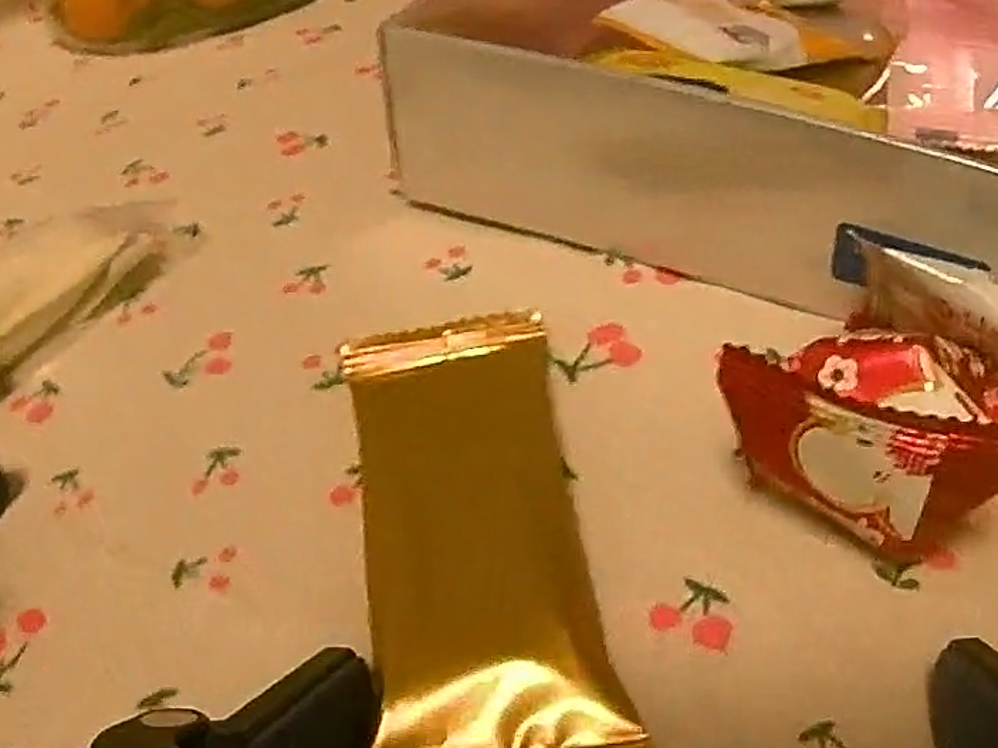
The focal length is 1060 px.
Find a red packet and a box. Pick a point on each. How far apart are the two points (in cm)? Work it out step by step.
Red packet: pixel (883, 429), depth ≈ 15.0 cm
Box: pixel (726, 192), depth ≈ 21.3 cm
Gap in the image plane ≈ 5.0 cm
Depth gap = 21.3 - 15.0 = 6.3 cm
Total distance = √(gap in the image plane² + depth gap²) = √(5.0² + 6.3²) = 8.0 cm
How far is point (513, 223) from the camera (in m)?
0.24
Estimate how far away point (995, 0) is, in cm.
34.5
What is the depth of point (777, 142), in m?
0.20
